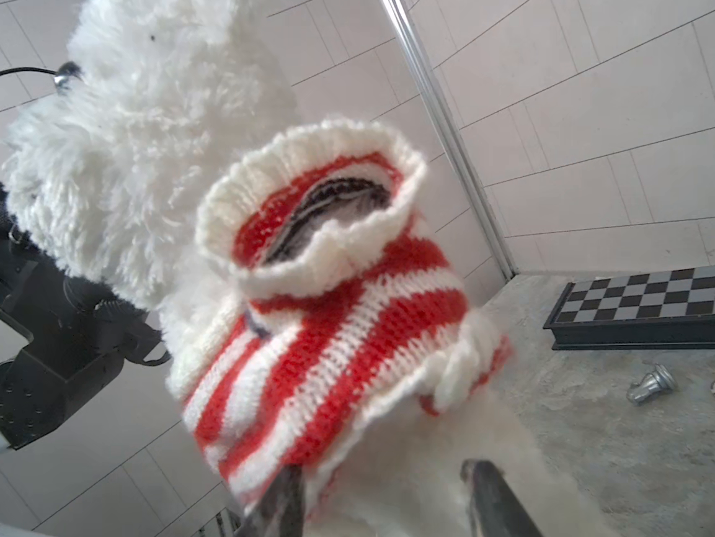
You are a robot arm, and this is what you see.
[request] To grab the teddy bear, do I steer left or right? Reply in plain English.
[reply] Left, no doubt.
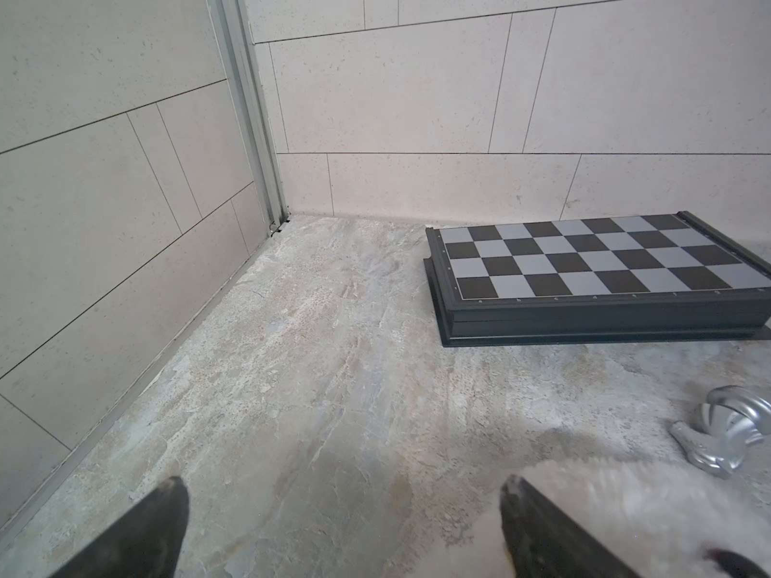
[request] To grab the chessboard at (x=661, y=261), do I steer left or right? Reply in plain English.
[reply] Right, no doubt.
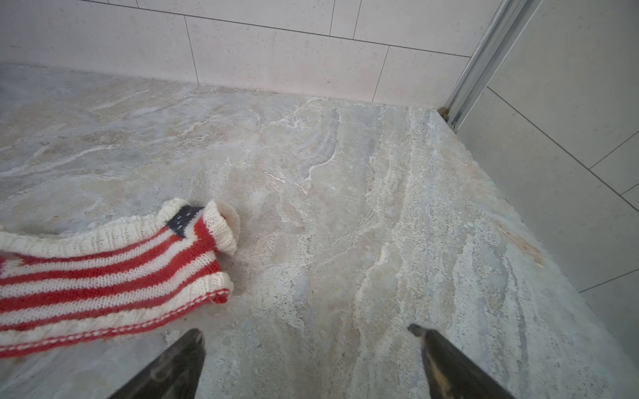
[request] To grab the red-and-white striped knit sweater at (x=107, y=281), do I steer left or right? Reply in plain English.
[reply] Left, no doubt.
